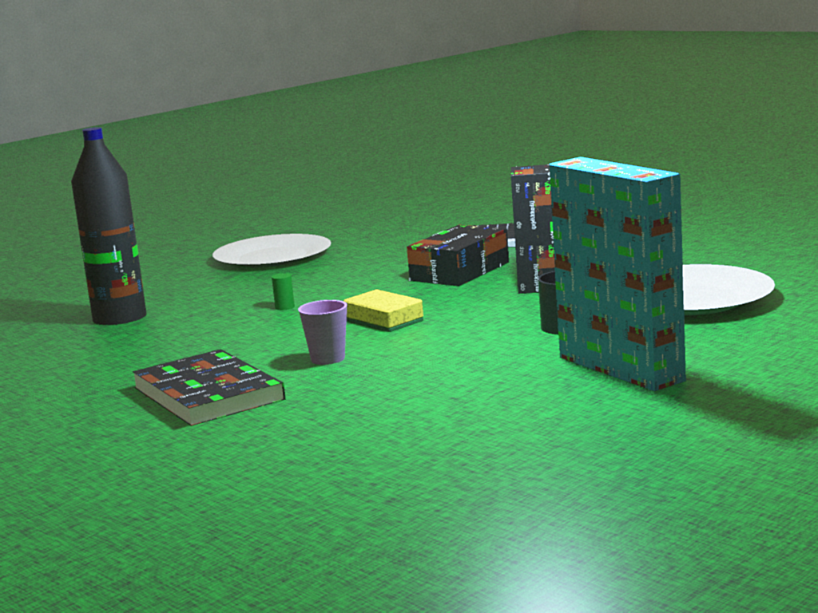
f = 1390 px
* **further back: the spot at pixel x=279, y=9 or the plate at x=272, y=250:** The spot at pixel x=279, y=9.
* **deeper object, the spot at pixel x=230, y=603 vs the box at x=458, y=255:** The box at x=458, y=255.
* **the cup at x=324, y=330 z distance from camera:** 1.92 m.
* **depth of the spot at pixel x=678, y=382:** 1.75 m.
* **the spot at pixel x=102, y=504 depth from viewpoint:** 1.54 m.
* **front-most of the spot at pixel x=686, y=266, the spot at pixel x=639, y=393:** The spot at pixel x=639, y=393.
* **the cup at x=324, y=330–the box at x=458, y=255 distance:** 0.41 m.
